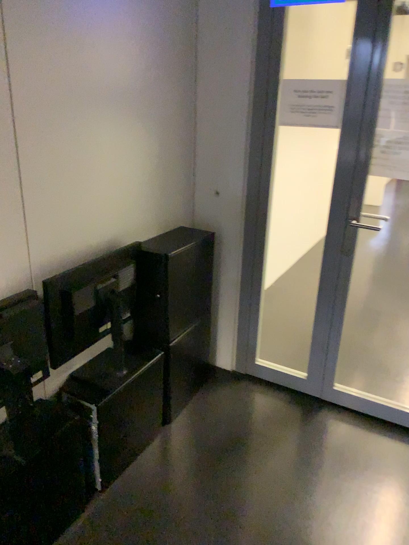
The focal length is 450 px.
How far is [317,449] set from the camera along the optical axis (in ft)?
7.21

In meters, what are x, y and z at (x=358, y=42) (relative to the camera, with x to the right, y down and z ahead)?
(0.65, -0.95, 1.92)

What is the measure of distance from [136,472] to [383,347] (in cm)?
192

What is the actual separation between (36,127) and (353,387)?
6.91ft

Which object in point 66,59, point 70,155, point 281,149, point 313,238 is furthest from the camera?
point 313,238

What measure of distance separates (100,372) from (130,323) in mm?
237

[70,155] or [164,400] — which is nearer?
[70,155]

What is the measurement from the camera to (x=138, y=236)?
215 cm

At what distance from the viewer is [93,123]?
1.73 metres

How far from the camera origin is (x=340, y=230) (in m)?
2.19

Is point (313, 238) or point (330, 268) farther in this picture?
point (313, 238)

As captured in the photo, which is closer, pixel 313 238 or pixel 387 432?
pixel 387 432

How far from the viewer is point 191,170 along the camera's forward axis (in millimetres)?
2473

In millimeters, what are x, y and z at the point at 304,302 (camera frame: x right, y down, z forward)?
(846, 300, 3799)

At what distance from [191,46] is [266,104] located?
0.47m

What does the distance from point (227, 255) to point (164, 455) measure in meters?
1.08

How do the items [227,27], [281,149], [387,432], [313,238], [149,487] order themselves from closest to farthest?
[149,487] → [227,27] → [387,432] → [281,149] → [313,238]

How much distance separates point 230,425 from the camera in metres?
2.33

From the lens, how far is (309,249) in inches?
192

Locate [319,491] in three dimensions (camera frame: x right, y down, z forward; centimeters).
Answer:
(50, 97, 195)

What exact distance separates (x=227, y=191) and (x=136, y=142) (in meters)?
0.62

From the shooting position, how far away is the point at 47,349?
1.62 meters

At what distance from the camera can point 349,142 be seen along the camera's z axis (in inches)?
81.3
